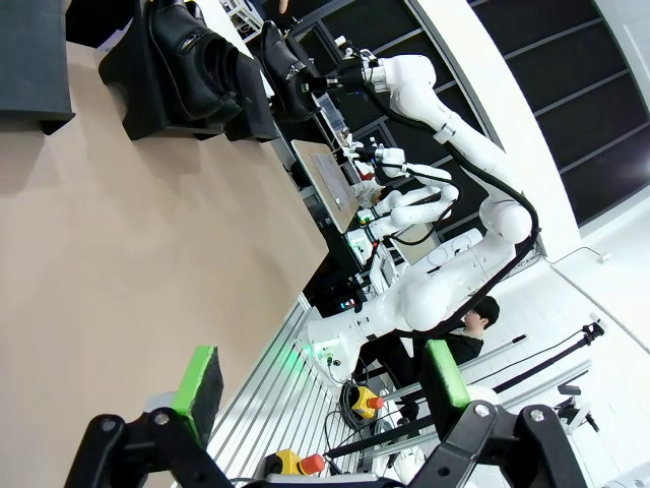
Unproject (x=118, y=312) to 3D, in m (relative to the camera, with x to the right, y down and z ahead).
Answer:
(-0.222, 0.068, 0.351)

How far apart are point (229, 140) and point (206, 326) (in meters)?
0.53

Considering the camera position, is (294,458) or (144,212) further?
(294,458)

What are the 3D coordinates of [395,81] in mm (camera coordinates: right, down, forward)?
(171, -404, 815)

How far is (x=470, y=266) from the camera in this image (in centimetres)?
88.6

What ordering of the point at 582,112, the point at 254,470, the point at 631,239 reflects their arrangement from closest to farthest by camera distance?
1. the point at 254,470
2. the point at 631,239
3. the point at 582,112

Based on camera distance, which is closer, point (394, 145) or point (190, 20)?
point (190, 20)

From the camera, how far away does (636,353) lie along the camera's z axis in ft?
6.24

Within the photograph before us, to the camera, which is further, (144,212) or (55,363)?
(144,212)

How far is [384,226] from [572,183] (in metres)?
3.03

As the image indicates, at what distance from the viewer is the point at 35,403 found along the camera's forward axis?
0.702 feet

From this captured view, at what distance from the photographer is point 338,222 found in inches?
81.21

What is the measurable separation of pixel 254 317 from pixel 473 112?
4.29m

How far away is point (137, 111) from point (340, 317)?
2.520 ft

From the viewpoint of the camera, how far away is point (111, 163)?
0.43 meters

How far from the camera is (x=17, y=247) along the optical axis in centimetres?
25.8

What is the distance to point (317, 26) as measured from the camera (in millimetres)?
4153

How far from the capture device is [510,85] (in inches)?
141.77

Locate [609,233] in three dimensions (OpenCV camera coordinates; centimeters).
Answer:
(338.3, -19.3, 344.1)

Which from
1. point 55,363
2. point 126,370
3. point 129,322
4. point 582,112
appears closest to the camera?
point 55,363

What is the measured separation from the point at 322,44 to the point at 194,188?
4.38 metres

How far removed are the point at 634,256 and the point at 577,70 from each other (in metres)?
2.26

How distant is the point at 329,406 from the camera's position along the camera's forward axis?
97.6 cm
